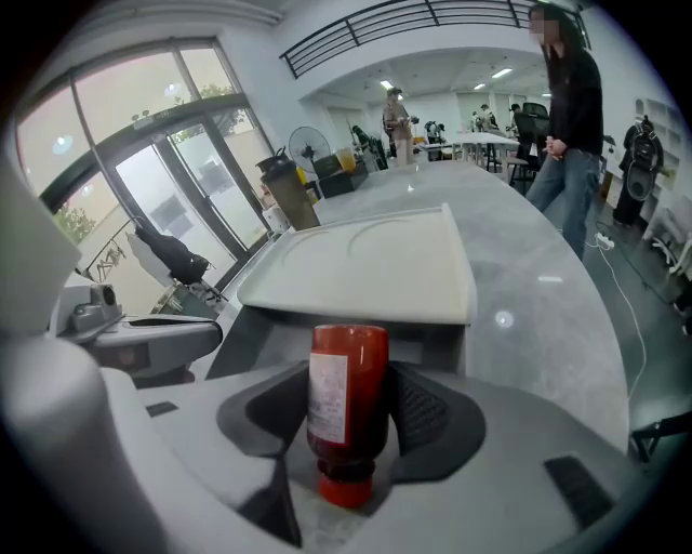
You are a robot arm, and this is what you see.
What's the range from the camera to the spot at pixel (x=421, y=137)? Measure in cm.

514.3 cm

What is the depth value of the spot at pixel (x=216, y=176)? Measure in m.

1.904 m

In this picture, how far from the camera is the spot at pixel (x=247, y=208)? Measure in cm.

247.9 cm

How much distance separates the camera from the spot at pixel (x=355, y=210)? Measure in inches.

17.1 in

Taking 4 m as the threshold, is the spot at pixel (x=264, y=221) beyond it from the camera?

no

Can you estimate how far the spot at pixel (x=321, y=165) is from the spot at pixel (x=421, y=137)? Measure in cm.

557.1 cm

